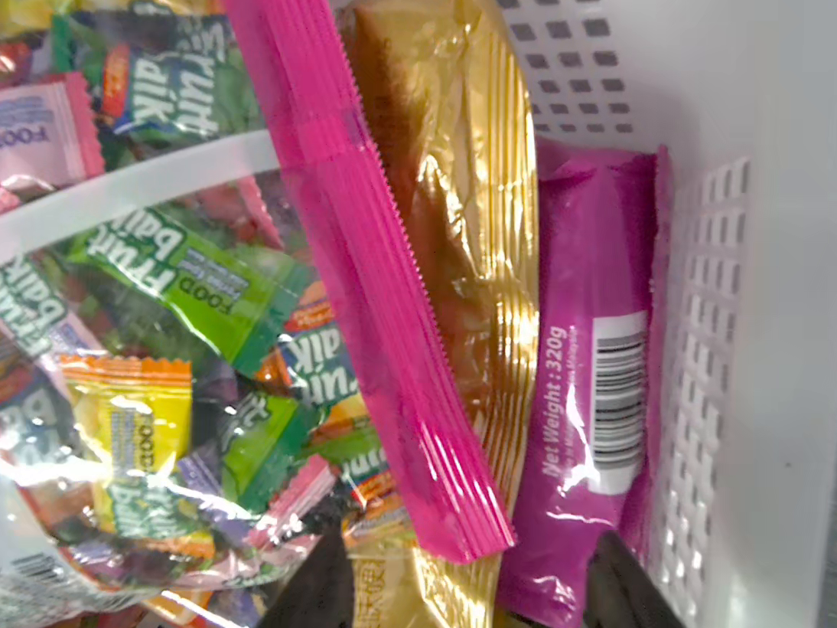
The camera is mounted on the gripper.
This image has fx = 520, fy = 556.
The straight-line distance between the gripper tips and the gold bag at pixel (457, 143) is 8.5 centimetres.
Measured sideways from the fingers, the position of the purple bag at pixel (592, 302) is 3.3 centimetres to the right.
In the end effector frame, the vertical misalignment between the approach axis and the purple bag at pixel (592, 302) is 2.1 centimetres up.
